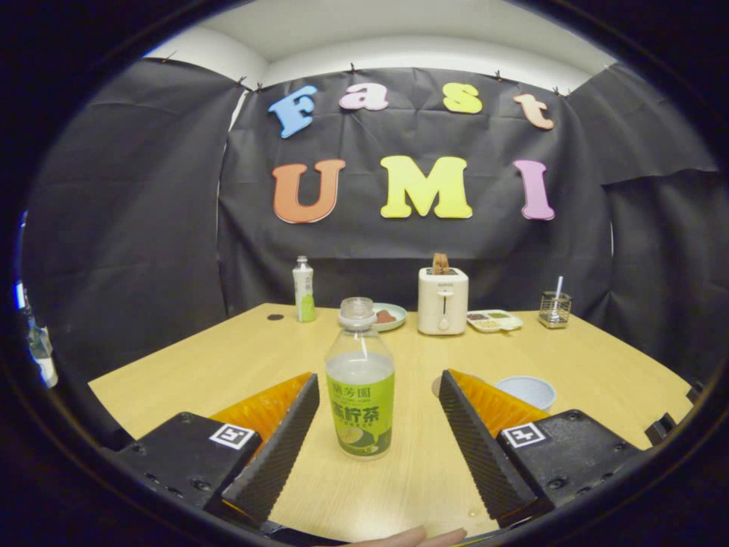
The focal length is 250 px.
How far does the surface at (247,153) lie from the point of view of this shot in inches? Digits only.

35.1

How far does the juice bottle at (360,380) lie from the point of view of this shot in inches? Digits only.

6.7

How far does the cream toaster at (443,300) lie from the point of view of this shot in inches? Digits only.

21.7

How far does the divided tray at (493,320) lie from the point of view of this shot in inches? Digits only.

23.3

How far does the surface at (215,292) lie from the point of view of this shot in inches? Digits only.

36.2

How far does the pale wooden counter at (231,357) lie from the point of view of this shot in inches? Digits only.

17.3

